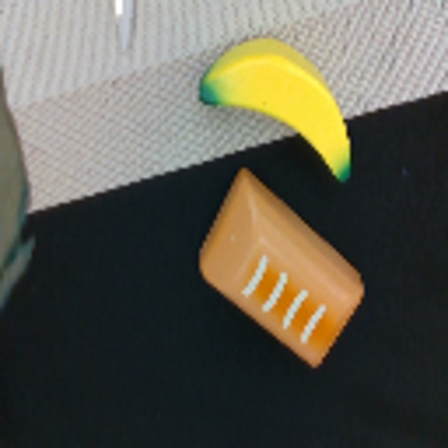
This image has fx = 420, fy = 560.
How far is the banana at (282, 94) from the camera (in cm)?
19.1
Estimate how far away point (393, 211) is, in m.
0.240
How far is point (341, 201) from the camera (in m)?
0.238
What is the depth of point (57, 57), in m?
0.216
